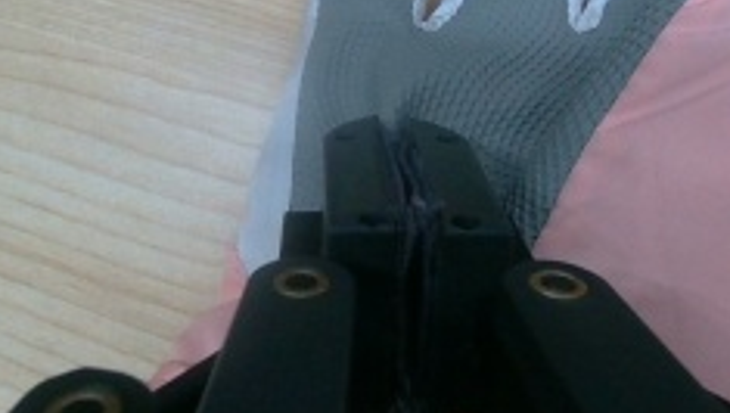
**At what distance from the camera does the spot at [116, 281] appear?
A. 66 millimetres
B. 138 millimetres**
B

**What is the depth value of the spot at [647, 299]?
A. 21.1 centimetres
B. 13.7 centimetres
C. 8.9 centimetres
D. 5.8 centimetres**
C

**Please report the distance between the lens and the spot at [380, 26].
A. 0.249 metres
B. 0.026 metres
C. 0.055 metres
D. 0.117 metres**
D

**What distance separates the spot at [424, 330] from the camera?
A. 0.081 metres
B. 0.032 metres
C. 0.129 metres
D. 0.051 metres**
A

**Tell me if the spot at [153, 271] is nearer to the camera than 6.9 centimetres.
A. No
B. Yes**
A

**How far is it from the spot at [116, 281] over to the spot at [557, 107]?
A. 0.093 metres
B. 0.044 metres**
A

